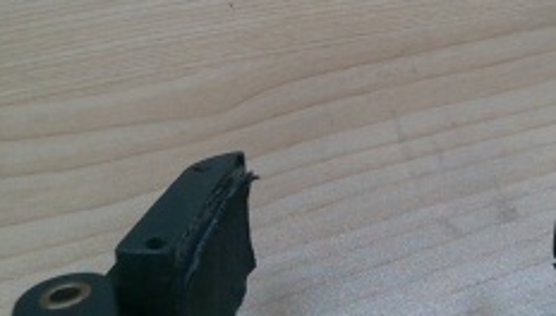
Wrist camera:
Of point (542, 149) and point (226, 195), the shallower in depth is point (226, 195).
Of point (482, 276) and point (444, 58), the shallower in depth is point (482, 276).
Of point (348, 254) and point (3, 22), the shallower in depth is point (348, 254).
